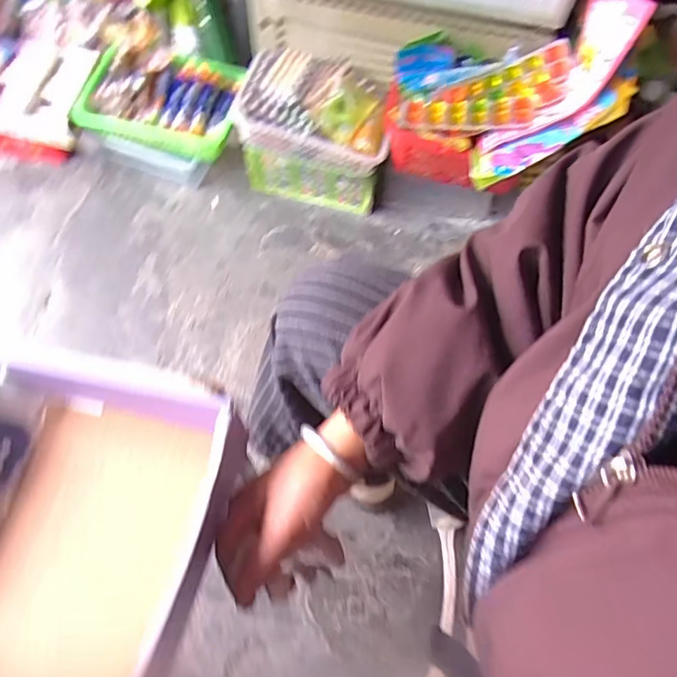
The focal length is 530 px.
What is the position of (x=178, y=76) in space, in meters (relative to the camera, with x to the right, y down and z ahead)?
(-0.295, -0.478, 1.016)

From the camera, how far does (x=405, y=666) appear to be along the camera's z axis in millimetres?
717

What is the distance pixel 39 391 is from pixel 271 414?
24.6 cm

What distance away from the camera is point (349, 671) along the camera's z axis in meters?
0.715

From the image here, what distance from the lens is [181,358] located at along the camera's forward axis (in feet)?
2.966

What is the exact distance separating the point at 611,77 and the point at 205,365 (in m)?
0.749

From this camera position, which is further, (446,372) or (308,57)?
(308,57)

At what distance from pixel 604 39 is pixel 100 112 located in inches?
32.61

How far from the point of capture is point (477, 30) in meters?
0.882

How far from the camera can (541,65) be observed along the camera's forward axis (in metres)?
0.883

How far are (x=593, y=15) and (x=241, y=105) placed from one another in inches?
22.05

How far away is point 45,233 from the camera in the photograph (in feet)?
3.564

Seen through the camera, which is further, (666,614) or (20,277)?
(20,277)

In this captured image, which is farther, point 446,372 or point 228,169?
point 228,169

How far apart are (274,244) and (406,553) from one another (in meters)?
0.589

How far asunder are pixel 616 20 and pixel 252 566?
84.9 cm

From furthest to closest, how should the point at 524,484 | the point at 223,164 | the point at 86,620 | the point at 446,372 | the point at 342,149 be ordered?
the point at 223,164 → the point at 342,149 → the point at 86,620 → the point at 446,372 → the point at 524,484

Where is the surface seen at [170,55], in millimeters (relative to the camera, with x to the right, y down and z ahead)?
(-314, -526, 1035)

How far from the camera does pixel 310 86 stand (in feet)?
3.162

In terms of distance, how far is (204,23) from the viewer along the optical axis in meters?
0.980

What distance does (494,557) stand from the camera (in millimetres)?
232

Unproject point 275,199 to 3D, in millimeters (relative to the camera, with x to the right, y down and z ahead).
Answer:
(-123, -267, 1058)

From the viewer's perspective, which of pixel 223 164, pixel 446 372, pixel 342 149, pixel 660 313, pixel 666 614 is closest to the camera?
pixel 666 614
